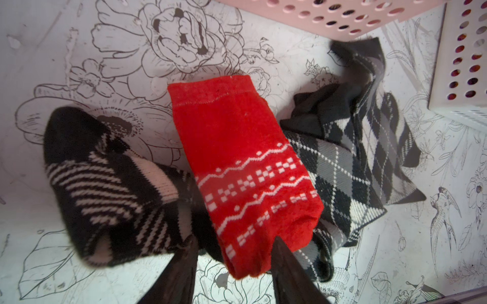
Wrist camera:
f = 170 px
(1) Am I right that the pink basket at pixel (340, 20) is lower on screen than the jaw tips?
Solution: No.
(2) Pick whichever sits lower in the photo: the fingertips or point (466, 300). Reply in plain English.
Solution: Point (466, 300) is lower in the photo.
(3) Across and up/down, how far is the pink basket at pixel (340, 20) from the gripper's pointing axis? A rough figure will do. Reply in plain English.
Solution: The alignment correction needed for the pink basket at pixel (340, 20) in gripper coordinates is 89 millimeters right and 114 millimeters up.
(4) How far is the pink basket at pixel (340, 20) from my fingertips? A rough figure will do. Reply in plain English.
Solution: The pink basket at pixel (340, 20) lies roughly 182 millimeters from the fingertips.
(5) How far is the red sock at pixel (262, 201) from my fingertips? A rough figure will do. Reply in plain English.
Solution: The red sock lies roughly 30 millimeters from the fingertips.
